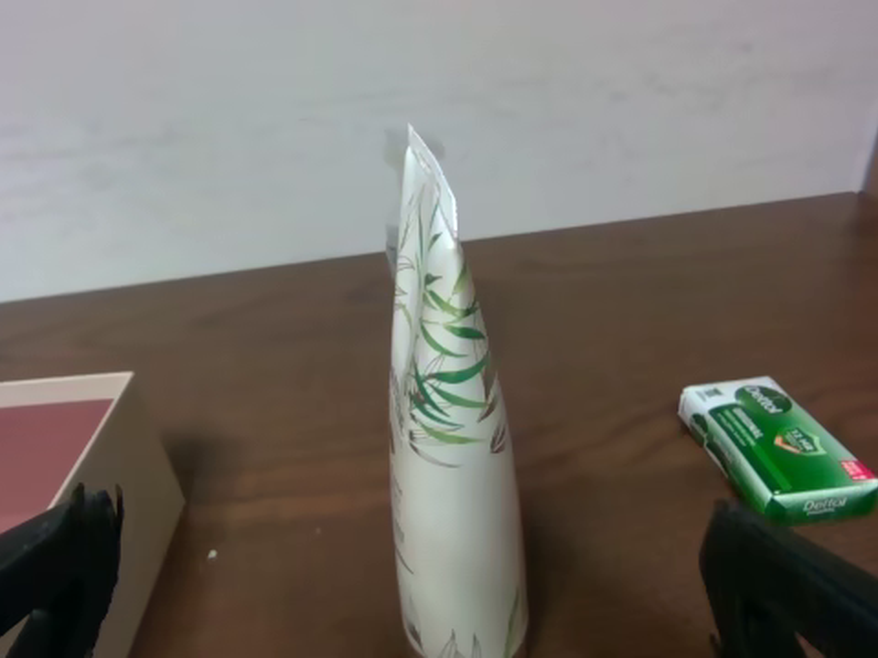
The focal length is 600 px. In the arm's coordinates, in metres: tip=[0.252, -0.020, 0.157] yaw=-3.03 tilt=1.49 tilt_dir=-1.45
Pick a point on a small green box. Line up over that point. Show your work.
Small green box: pixel (778, 448)
Where the gripper would land: below the image
Error right in the image ≈ 0.163 m
Error up in the image ≈ 0.161 m
Image right, in the arm's axes = (cos(yaw), sin(yaw)) = (cos(-3.03), sin(-3.03)) = (-0.994, -0.111)
Image up, in the arm's axes = (-sin(yaw), cos(yaw)) = (0.111, -0.994)
Move = error right × image right + error up × image up = 0.163 × (-0.994, -0.111) + 0.161 × (0.111, -0.994) = (-0.144, -0.178) m
New position = tip + move = (0.252, -0.020) + (-0.144, -0.178) = (0.108, -0.198) m
Distance to move = √((-0.144)² + (-0.178)²) = 0.229 m
Lined up before moving (within 0.02 m)? 0.229 ≥ 0.02, so no
